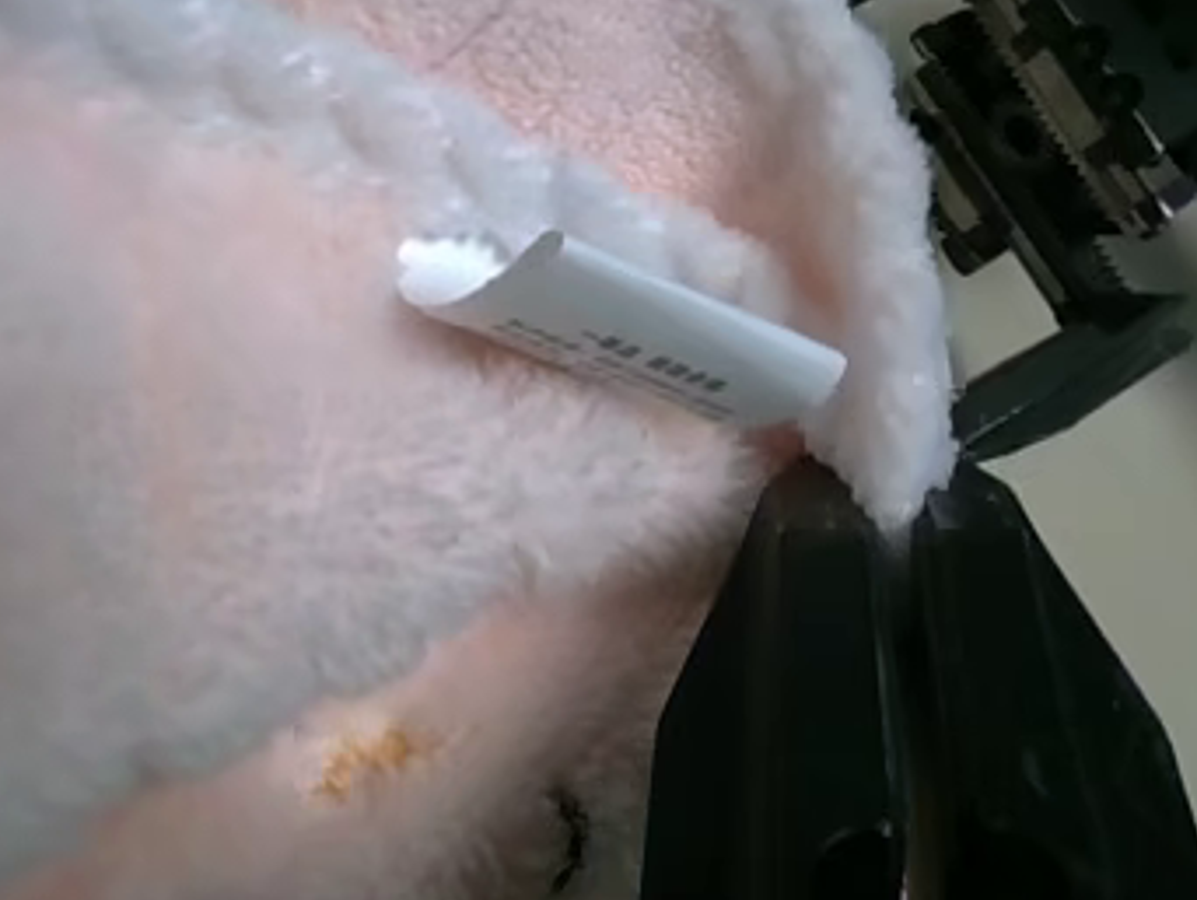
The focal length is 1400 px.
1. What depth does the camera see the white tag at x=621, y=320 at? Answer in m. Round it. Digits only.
0.16
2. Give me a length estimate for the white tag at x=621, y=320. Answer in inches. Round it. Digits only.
2
